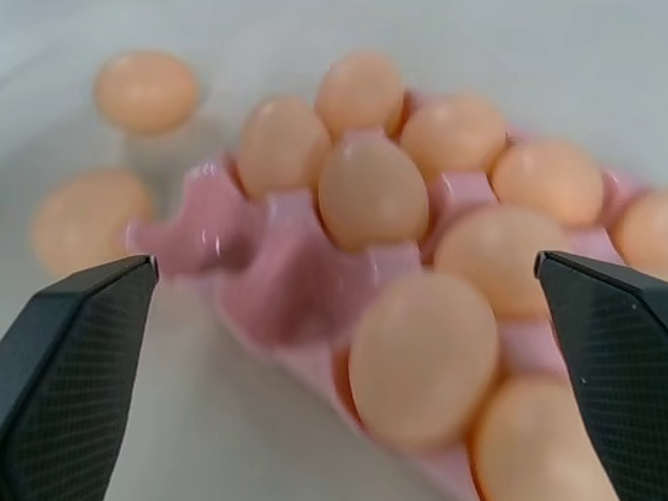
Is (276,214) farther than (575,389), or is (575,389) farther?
(276,214)

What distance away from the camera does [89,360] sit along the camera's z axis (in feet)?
0.235

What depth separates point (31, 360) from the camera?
0.062m

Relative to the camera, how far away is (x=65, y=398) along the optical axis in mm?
65

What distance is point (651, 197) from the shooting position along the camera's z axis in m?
0.179

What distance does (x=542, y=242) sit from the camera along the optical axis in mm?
154

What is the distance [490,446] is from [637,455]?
6.0 centimetres

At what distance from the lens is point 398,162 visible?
0.587ft

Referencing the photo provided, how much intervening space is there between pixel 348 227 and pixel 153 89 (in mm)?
115

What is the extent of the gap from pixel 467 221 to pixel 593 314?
0.280ft

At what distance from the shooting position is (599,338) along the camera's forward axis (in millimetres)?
83

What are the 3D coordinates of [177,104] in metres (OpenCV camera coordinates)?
(-0.069, -0.065, 0.242)

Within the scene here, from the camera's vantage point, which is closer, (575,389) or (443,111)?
(575,389)

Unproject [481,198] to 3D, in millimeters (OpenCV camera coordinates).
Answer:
(48, -17, 180)

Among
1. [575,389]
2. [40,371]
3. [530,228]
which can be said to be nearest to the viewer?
[40,371]

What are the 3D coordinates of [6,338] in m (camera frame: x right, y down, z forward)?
(-0.039, 0.011, 0.066)

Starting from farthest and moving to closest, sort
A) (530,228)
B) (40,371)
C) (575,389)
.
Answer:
(530,228)
(575,389)
(40,371)

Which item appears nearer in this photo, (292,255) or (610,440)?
(610,440)

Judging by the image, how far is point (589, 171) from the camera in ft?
0.587

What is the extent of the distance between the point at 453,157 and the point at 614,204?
55 millimetres

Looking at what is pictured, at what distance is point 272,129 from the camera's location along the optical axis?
0.649 feet

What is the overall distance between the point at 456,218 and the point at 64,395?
0.137 meters

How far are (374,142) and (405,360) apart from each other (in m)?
0.079
